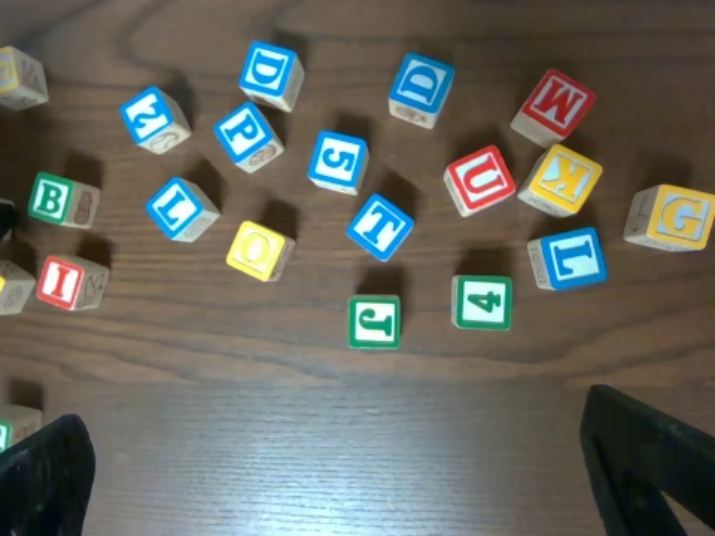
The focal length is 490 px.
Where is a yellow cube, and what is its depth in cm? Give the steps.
Position in the image: (565, 176)
Edge pixels: (543, 211), (577, 153)
Size in the image = √((577 − 543)² + (211 − 153)²) = 67 px
True size ≈ 3.7 cm
Distance = focal length × true size / size in the image = 490 × 3.7 / 67 = 27.1 cm
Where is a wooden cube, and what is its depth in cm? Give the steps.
Position in the image: (75, 277)
Edge pixels: (64, 308), (81, 258)
Size in the image = √((81 − 64)² + (308 − 258)²) = 53 px
True size ≈ 3.5 cm
Distance = focal length × true size / size in the image = 490 × 3.5 / 53 = 32.4 cm
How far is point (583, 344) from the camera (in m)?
0.296
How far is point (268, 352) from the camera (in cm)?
32.8
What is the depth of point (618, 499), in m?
0.084
